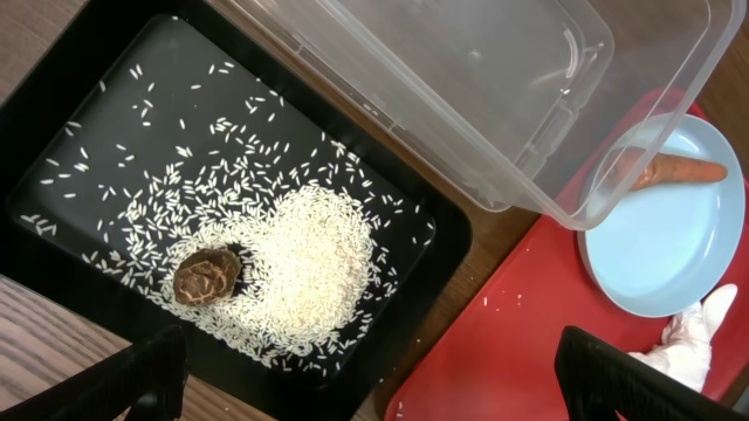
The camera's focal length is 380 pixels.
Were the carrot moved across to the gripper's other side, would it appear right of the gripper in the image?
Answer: No
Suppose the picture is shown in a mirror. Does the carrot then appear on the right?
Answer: No
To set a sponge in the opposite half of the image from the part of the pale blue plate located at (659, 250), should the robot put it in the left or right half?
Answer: Left
